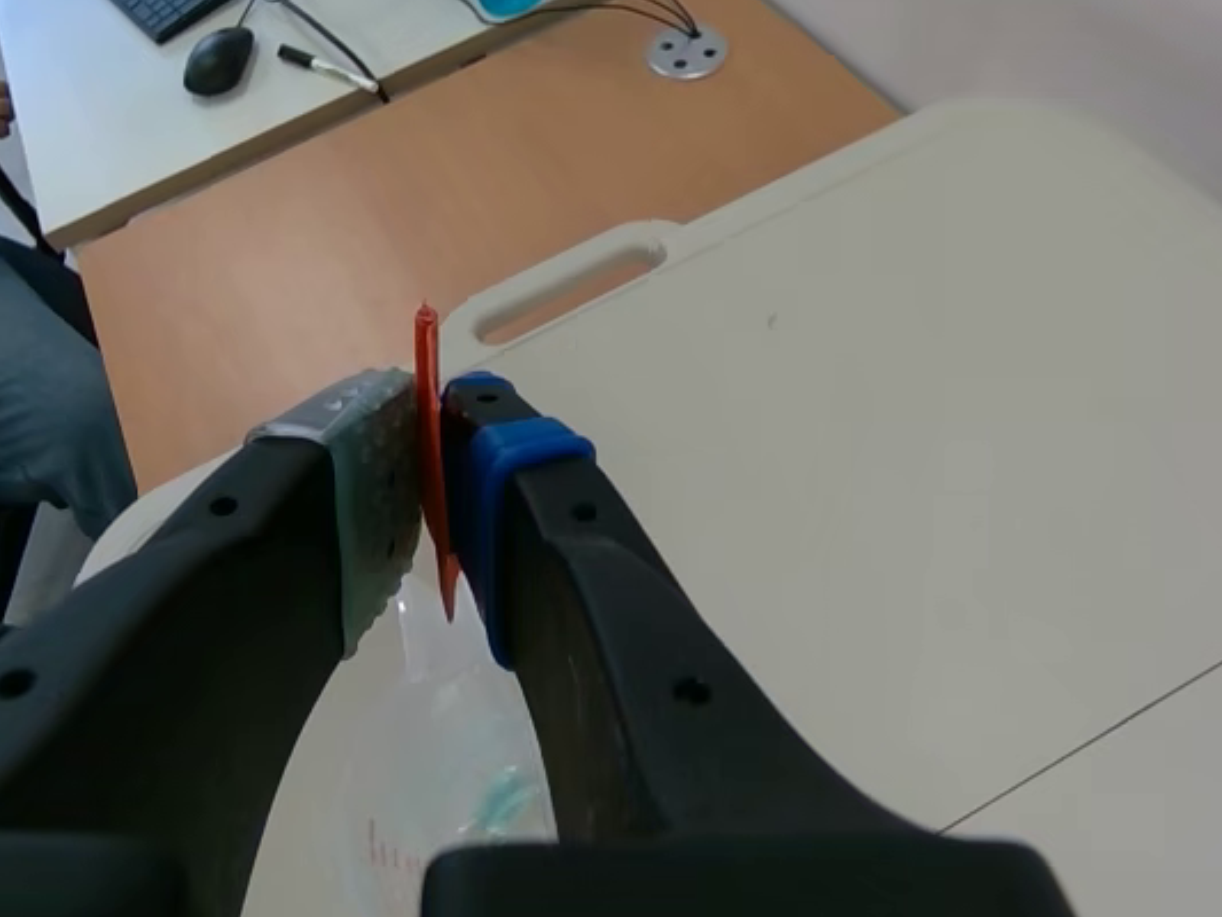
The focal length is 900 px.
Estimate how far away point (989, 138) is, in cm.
44.7
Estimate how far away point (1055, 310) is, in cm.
38.9
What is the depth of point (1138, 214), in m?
0.409
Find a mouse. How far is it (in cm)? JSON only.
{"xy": [216, 67], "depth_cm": 92.0}
